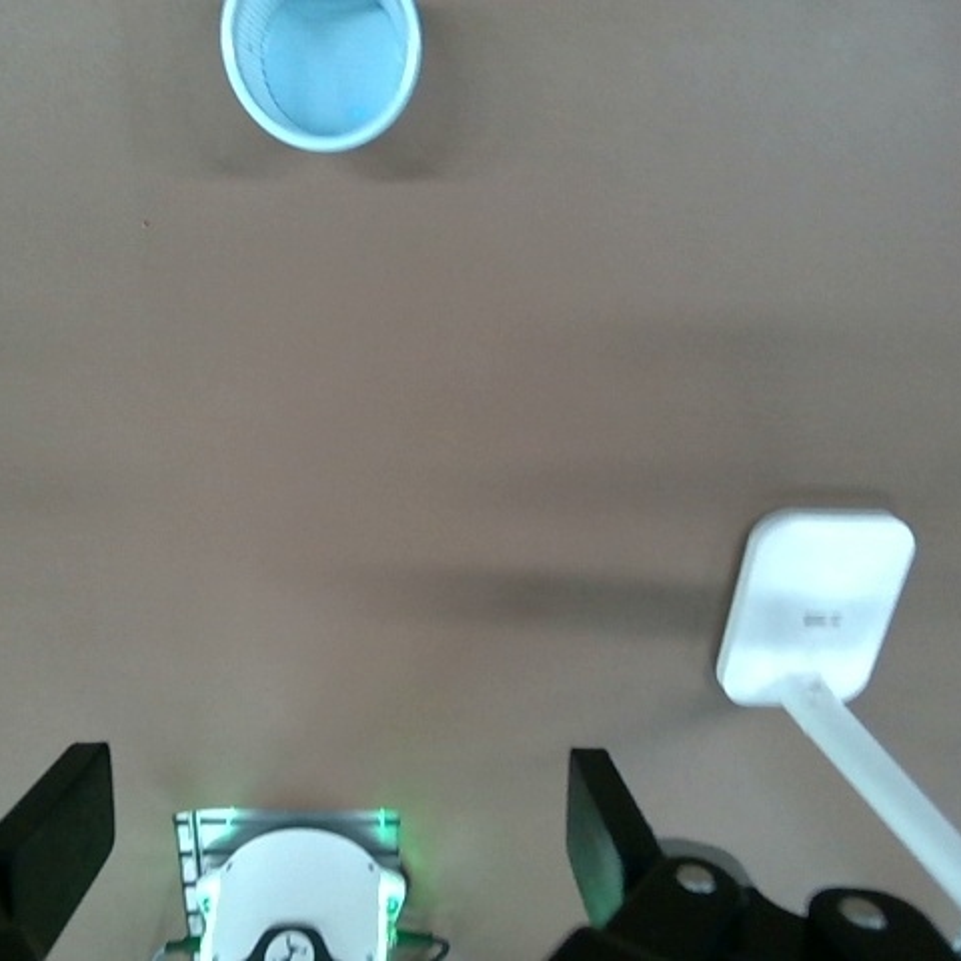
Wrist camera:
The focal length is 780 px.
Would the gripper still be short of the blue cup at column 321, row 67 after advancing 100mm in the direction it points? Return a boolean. true
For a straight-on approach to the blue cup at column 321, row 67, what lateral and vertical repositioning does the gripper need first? 31mm to the left; 261mm up
